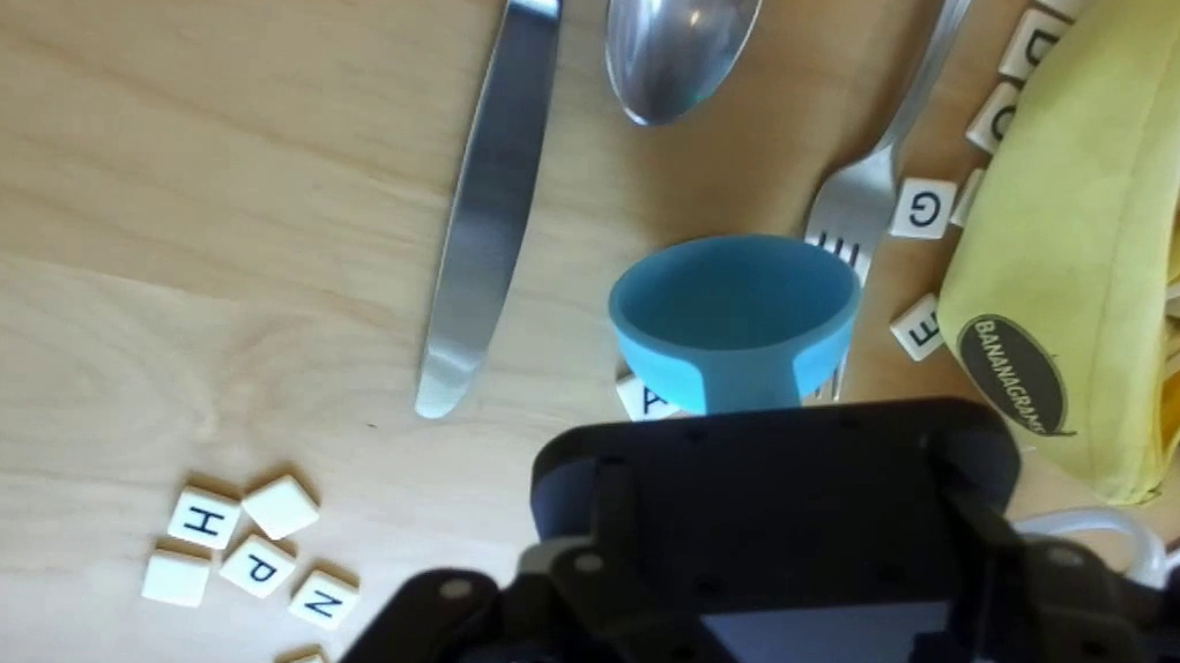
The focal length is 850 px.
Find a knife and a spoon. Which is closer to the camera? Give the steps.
Knife: at (492, 216), depth ≈ 25.3 cm
Spoon: at (678, 49), depth ≈ 22.4 cm
Compare the depths: 22.4 < 25.3
Closer to the camera: spoon
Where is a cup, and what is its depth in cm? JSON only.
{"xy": [733, 298], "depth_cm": 22.8}
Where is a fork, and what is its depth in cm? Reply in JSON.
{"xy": [855, 199], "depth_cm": 27.0}
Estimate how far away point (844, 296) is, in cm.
21.6
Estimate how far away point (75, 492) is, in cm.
27.2
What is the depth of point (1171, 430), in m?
0.292
